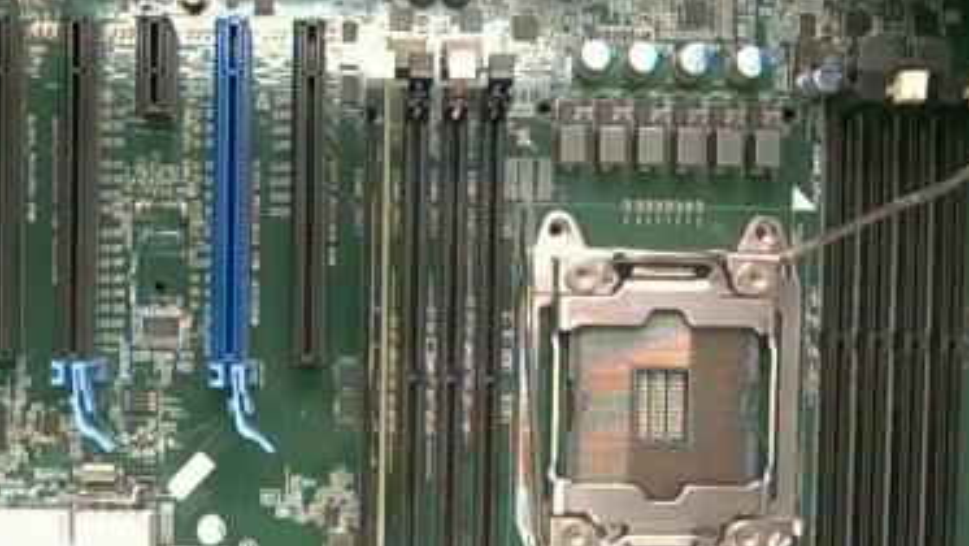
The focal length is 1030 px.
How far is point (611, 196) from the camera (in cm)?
27.7
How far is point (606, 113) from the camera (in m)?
0.276
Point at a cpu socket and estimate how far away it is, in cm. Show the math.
Pixel: (658, 378)
Edges: (518, 402), (798, 406)
Apparent size = sqrt((798 - 518)**2 + (406 - 402)**2) = 280 px
Physical size ~ 7.7 cm
Depth = focal length * physical size / apparent size = 1030 * 7.7 / 280 = 28.3 cm
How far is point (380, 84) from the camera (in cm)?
25.8
